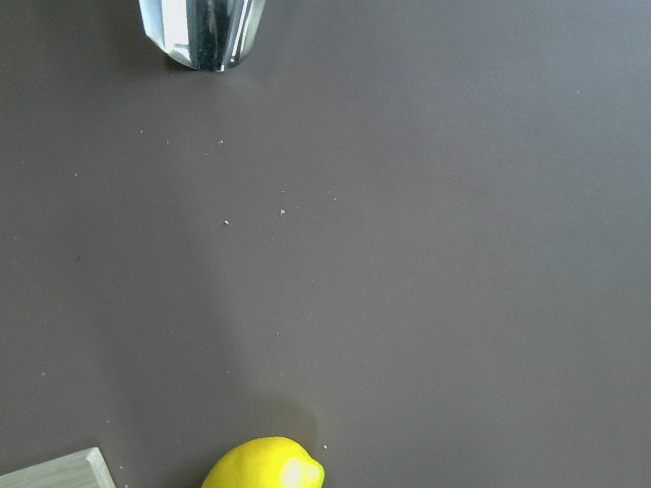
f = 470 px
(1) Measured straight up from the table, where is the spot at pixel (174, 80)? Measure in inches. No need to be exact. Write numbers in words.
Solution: zero inches
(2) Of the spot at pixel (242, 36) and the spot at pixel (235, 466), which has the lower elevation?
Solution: the spot at pixel (242, 36)
